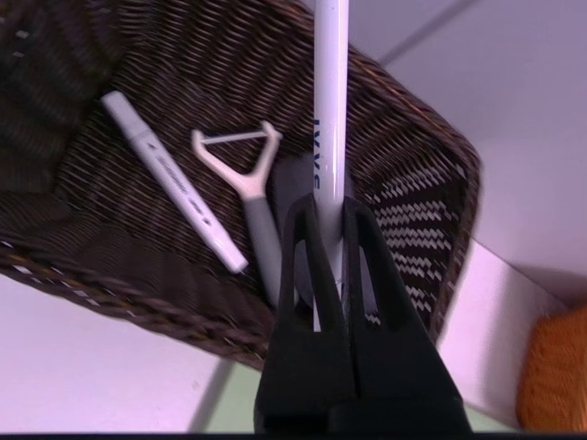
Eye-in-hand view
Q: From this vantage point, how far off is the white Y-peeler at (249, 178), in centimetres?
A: 31.1 centimetres.
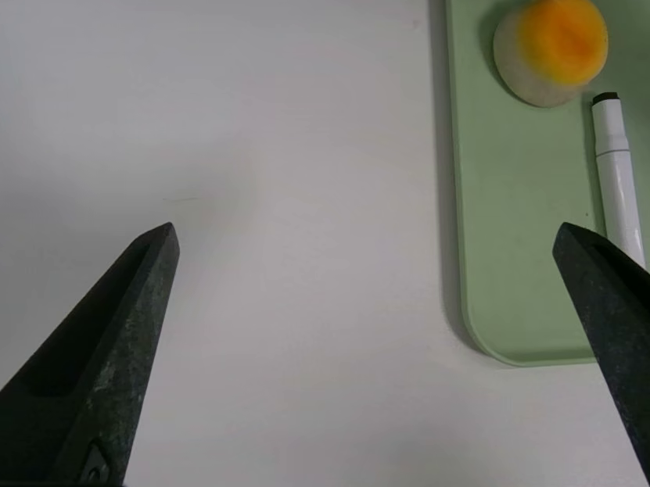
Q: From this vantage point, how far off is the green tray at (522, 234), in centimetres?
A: 29.8 centimetres.
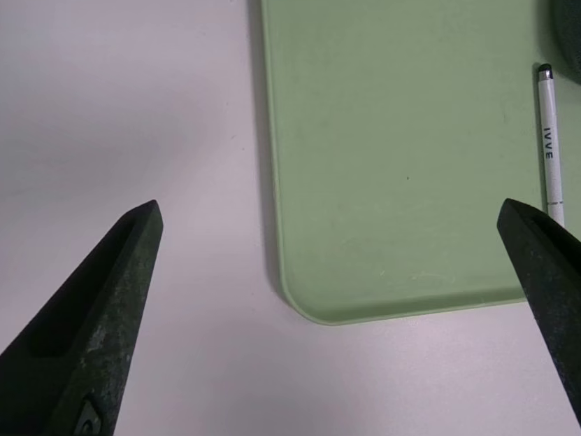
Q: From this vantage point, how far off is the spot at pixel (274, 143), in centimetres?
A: 27.4 centimetres.
